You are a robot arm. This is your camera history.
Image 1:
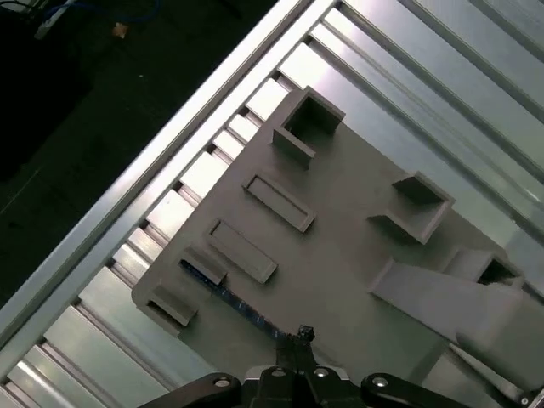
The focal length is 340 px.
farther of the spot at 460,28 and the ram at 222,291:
the spot at 460,28
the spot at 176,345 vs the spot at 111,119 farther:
the spot at 111,119
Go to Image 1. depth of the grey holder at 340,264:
257 mm
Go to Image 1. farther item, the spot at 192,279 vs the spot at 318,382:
the spot at 192,279
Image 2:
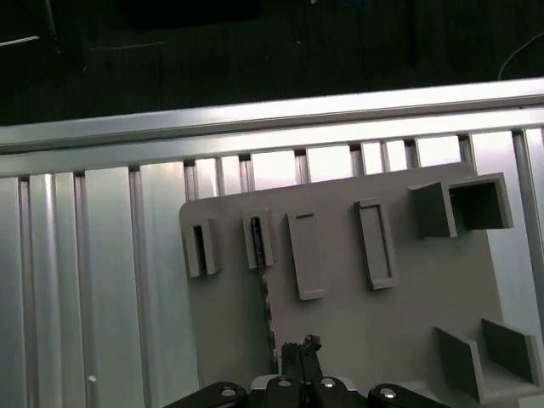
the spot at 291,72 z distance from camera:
1057 mm
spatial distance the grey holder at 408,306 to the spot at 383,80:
996 mm
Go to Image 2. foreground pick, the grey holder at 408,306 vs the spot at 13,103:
the grey holder at 408,306
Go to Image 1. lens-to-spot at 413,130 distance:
271 mm
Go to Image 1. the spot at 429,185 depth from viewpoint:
224 mm
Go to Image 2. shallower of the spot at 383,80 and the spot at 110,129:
the spot at 110,129
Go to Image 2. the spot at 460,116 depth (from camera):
243 mm
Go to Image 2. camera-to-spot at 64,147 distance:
240 mm
